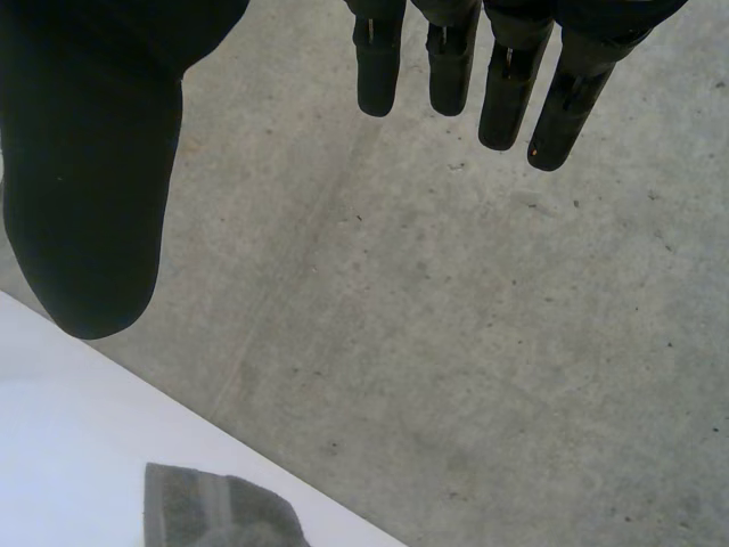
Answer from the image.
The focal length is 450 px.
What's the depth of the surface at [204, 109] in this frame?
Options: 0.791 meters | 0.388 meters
0.791 meters
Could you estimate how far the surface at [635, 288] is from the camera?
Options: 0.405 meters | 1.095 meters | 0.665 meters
0.665 meters
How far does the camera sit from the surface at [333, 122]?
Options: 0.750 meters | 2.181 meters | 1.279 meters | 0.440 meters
0.750 meters
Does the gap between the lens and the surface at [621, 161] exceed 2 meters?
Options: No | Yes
No
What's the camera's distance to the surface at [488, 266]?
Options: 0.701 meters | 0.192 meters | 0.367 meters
0.701 meters
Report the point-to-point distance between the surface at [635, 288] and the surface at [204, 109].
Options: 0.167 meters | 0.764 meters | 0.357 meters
0.764 meters
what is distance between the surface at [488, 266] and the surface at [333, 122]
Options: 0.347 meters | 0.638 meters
0.347 meters
